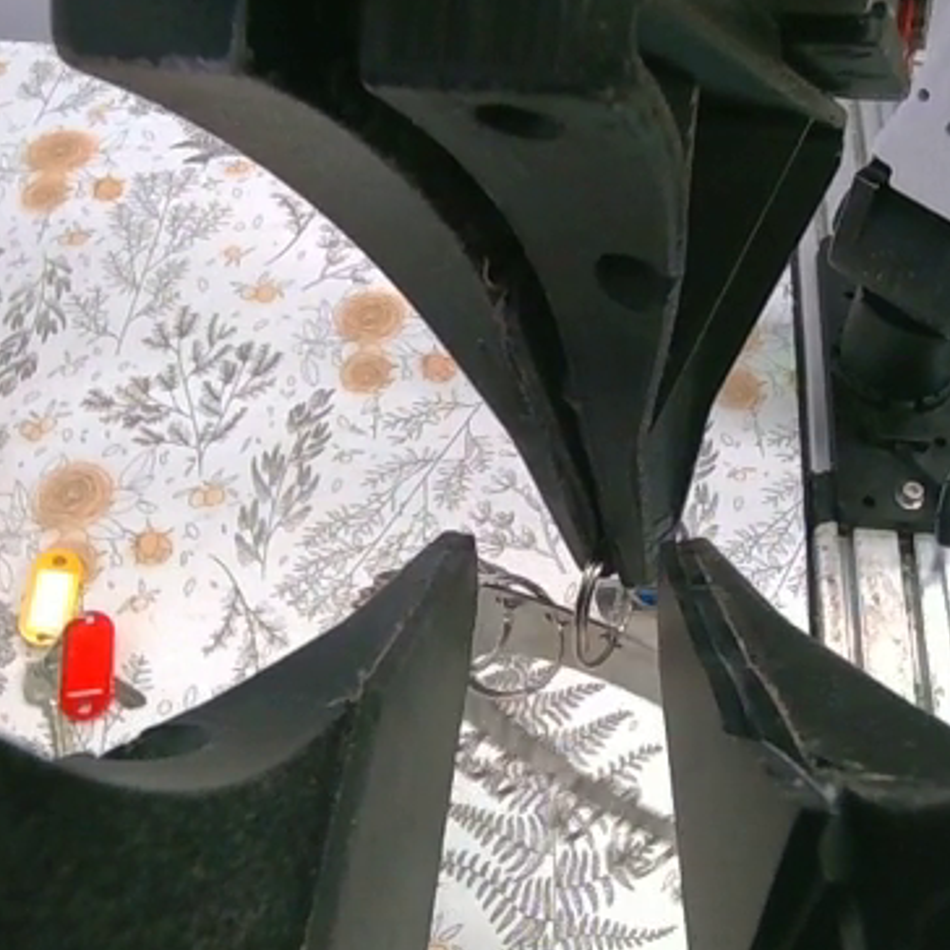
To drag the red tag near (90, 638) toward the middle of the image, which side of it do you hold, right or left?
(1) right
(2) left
1

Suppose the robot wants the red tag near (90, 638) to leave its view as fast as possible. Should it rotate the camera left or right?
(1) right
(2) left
1

